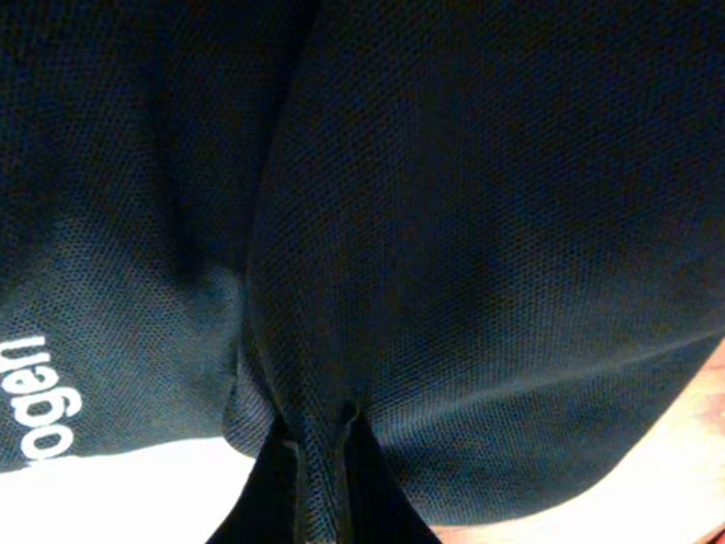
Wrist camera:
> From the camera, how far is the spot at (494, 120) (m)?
Approx. 0.103 m.
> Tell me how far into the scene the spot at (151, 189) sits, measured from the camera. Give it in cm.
Approx. 9.4 cm.
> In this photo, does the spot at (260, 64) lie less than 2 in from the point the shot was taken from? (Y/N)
N.
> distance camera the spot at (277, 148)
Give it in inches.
Approx. 3.7 in.
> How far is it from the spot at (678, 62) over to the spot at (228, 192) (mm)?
Approx. 95 mm.
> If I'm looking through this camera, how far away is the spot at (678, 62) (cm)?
Approx. 10.3 cm.
